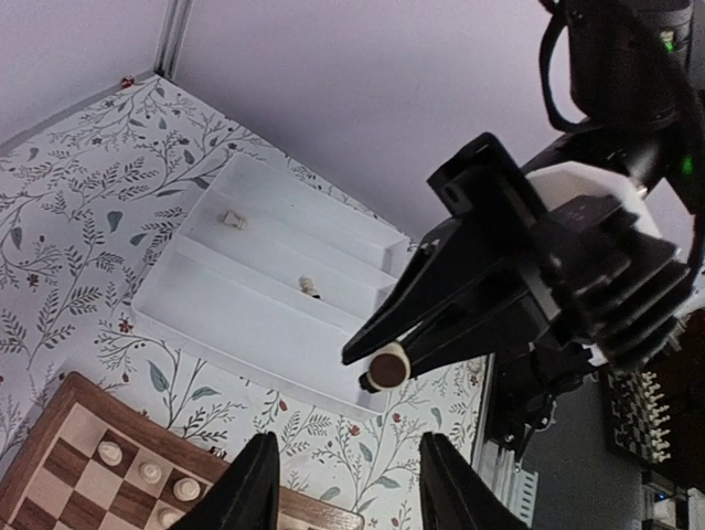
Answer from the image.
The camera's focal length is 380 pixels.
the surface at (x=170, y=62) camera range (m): 0.57
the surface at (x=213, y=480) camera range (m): 0.25
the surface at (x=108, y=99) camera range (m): 0.45
